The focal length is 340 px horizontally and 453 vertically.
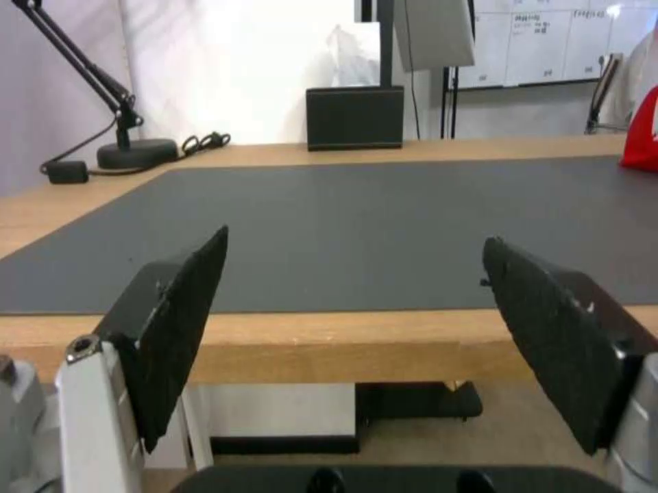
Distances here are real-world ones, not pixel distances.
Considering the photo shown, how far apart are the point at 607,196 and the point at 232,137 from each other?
729 millimetres

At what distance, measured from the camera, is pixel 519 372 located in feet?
0.653

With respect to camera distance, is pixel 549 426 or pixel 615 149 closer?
pixel 615 149

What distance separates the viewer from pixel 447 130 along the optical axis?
280.4cm

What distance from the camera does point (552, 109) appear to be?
109.18 inches

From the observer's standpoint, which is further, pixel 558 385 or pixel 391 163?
pixel 391 163

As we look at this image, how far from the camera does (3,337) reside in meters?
0.210

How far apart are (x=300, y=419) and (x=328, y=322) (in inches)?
38.17

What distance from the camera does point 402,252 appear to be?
0.936ft

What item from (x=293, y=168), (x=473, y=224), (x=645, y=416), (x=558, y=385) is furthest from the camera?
(x=293, y=168)

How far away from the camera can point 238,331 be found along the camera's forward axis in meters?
0.208

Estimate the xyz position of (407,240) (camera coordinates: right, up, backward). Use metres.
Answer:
(0.072, 0.004, -0.303)

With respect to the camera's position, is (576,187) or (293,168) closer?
(576,187)

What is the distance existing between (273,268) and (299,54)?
0.605 metres

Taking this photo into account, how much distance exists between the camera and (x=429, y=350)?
7.84 inches

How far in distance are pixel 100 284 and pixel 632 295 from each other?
377mm

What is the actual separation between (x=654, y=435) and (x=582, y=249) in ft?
0.811

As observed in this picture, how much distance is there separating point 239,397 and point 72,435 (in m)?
1.090

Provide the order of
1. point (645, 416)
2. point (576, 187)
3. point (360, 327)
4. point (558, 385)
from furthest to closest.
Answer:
point (576, 187), point (360, 327), point (558, 385), point (645, 416)

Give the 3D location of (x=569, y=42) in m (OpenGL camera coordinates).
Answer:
(1.865, 1.176, -2.535)

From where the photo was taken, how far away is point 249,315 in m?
0.220

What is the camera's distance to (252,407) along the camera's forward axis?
1.081 m

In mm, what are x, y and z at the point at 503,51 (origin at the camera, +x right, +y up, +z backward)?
(1354, 1131, -2546)
